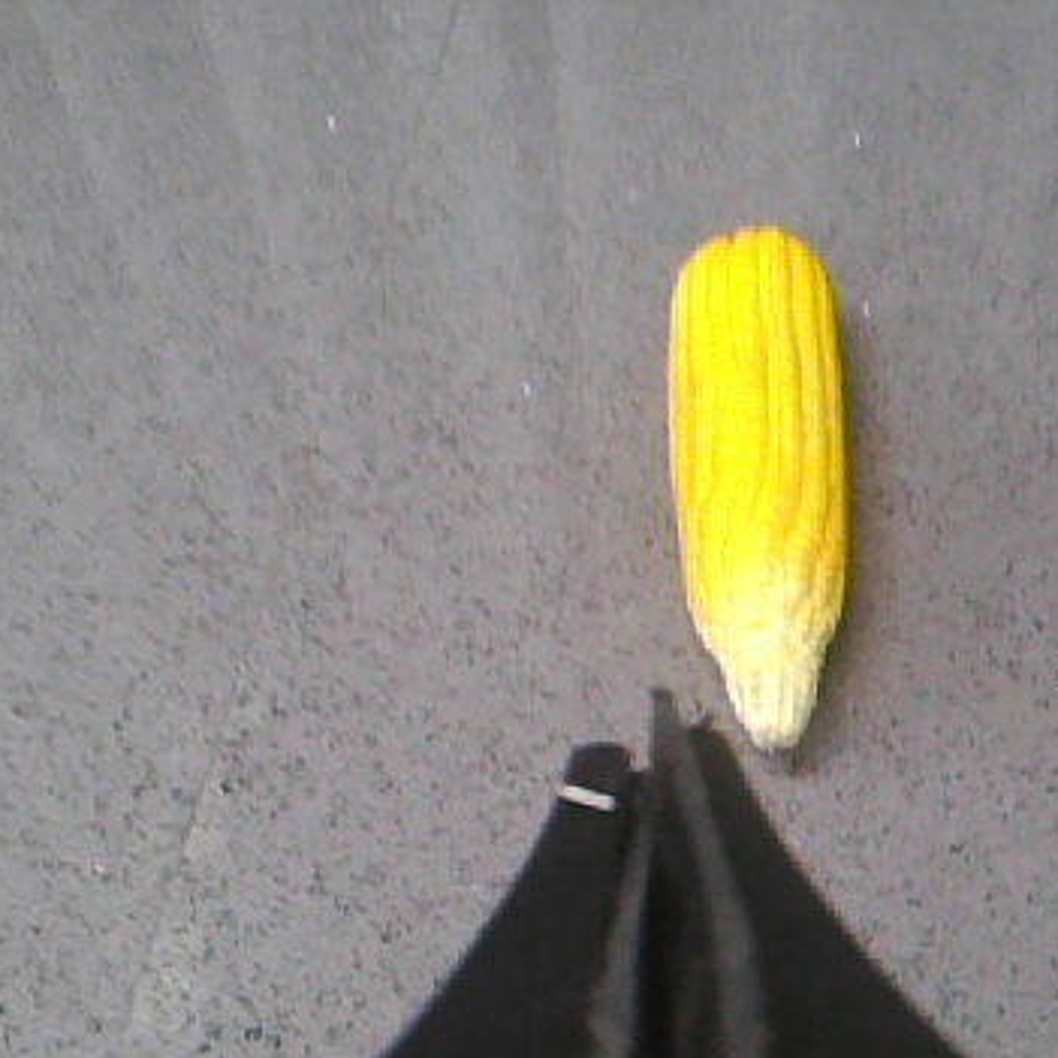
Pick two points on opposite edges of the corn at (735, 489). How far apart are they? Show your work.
Physical span ≈ 4.5 cm
Edges: (676, 492), (845, 486)
Apparent span = √((845 - 676)² + (492 - 486)²) = 169 px
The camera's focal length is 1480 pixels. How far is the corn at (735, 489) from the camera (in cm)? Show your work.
Depth = focal length · physical span / apparent span = 1480 · 4.5 / 169 = 39.4 cm
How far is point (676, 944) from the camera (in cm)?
8.9
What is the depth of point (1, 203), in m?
0.573
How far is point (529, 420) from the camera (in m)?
0.471
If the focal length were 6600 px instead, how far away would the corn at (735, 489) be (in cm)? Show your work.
Depth = focal length · physical span / apparent span = 6600 · 4.5 / 169 = 175.7 cm
